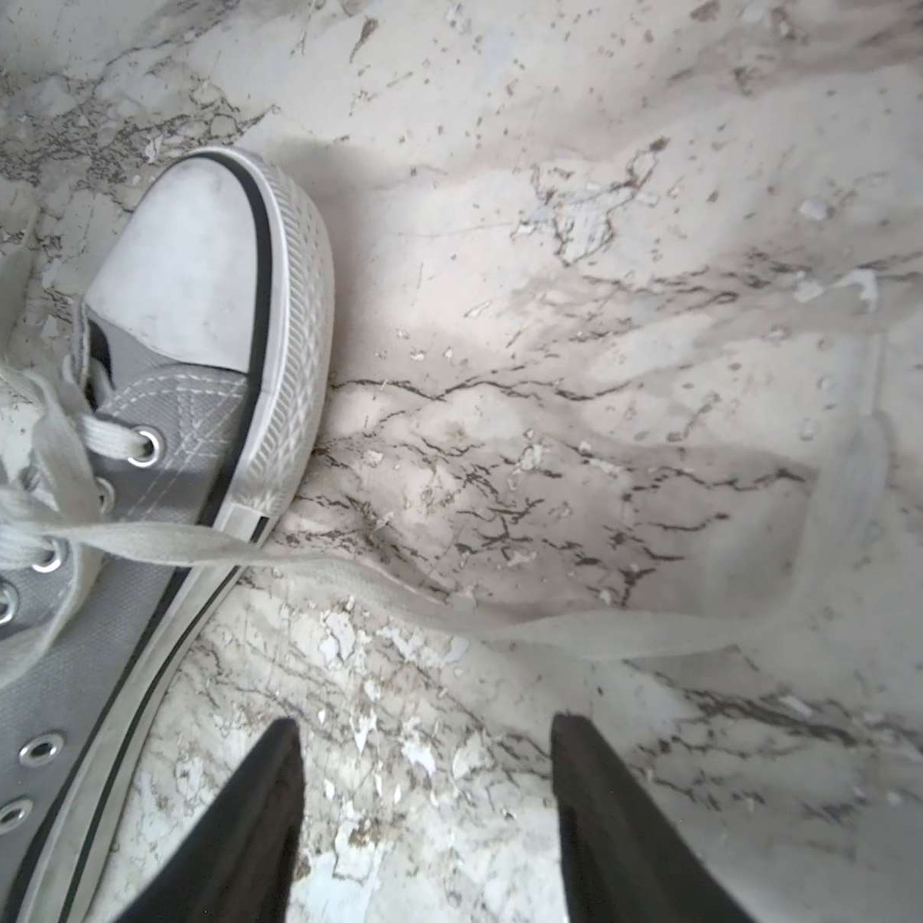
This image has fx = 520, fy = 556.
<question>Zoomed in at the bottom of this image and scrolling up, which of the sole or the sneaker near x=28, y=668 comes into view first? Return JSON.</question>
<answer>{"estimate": "the sneaker"}</answer>
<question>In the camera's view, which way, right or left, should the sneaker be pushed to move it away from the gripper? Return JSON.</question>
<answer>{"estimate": "left"}</answer>
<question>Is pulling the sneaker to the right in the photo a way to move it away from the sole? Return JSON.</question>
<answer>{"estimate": "no"}</answer>
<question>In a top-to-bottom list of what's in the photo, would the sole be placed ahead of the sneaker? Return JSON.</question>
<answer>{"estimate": "yes"}</answer>
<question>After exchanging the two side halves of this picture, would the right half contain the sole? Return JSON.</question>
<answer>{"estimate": "yes"}</answer>
